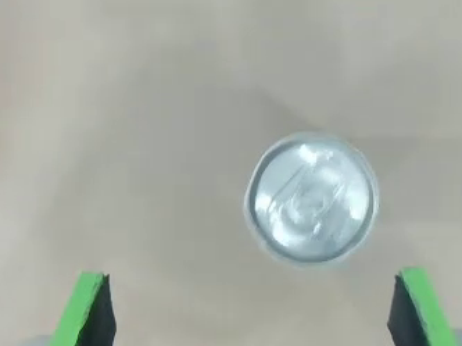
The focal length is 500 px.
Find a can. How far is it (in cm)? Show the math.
Location: (314, 195)
Edge pixels: (290, 260), (335, 138)
Apparent span = sqrt((335 - 290)^2 + (260 - 138)^2) = 130 px
True span: about 5.3 cm
Depth = focal length * true span / apparent span = 500 * 5.3 / 130 = 20.4 cm
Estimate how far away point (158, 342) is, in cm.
35.1
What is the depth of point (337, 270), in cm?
31.8
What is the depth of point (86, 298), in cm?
12.3
